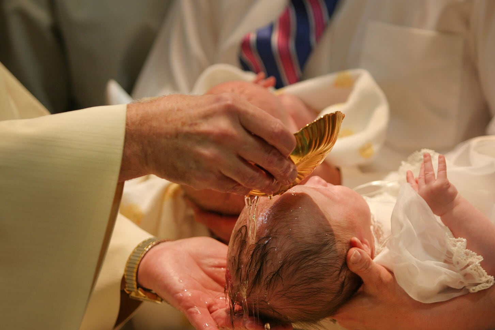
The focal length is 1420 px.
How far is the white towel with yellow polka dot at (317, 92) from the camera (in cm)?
156.2
